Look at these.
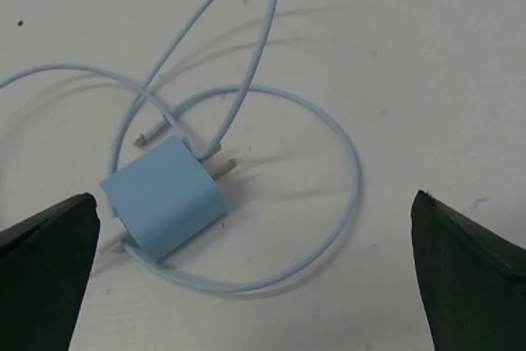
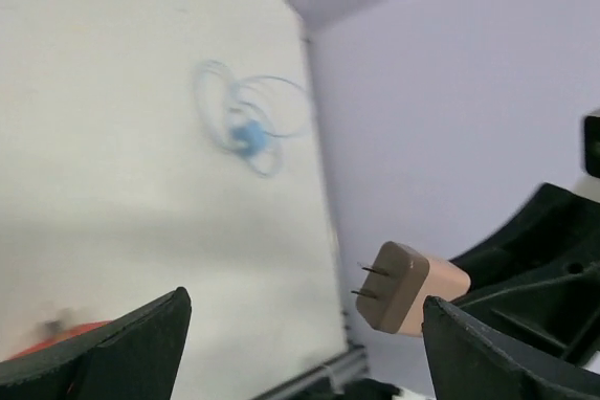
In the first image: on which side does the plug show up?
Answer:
Left
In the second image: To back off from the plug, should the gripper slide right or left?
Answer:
Left
